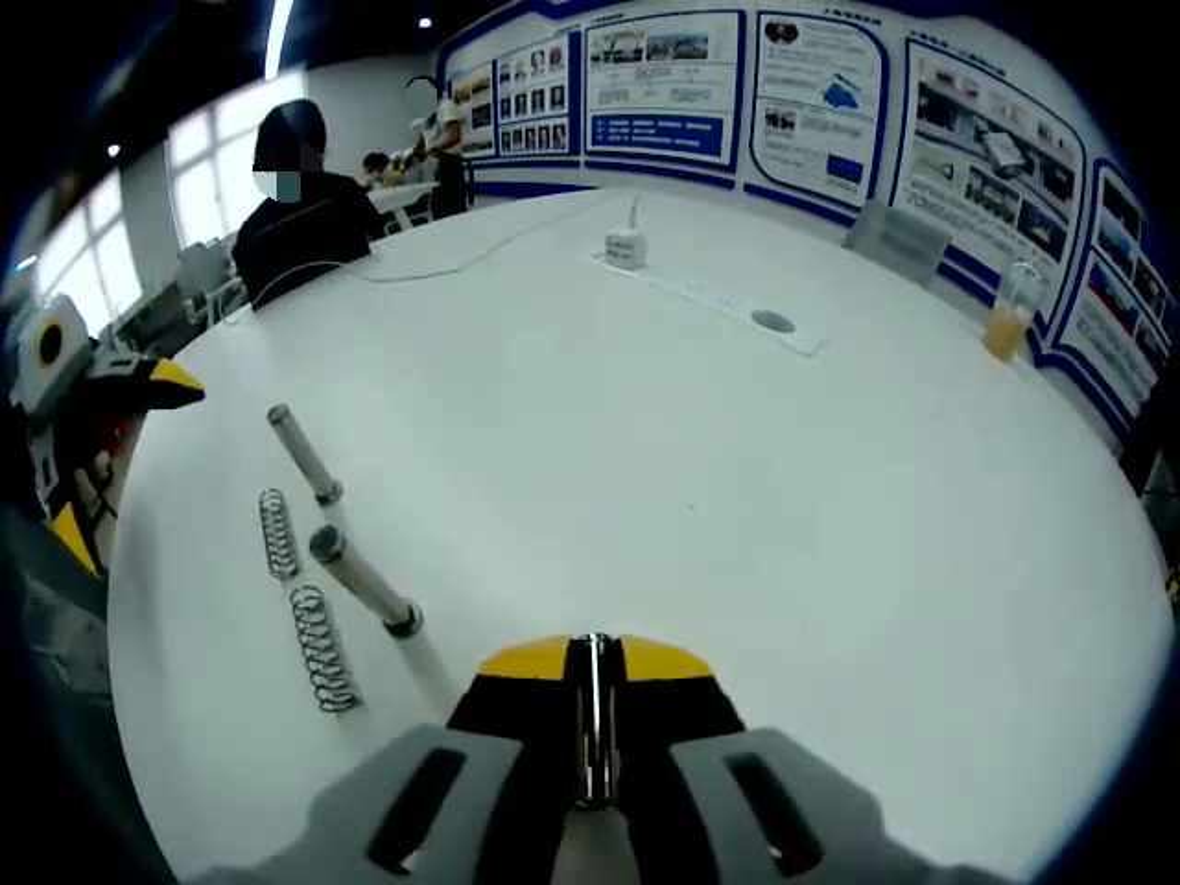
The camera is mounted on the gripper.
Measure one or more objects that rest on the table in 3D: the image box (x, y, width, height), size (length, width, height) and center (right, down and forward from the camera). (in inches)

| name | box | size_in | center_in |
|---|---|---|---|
| metal cylindrical pin | [310, 525, 112, 113] | [0.6, 0.4, 2.3] | [-2.8, 1.9, 4.1] |

